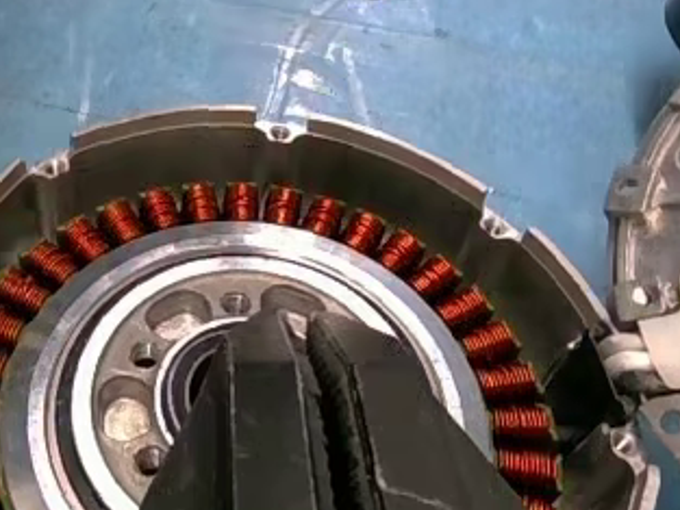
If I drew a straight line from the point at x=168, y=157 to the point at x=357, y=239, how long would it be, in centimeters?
3.0 centimeters.
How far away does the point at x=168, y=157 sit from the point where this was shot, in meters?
0.125 meters.
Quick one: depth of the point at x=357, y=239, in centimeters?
12.6 centimeters.
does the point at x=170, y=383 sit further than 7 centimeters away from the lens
Yes.
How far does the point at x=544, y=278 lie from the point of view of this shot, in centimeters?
12.4 centimeters.
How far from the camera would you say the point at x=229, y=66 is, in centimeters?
19.8 centimeters.
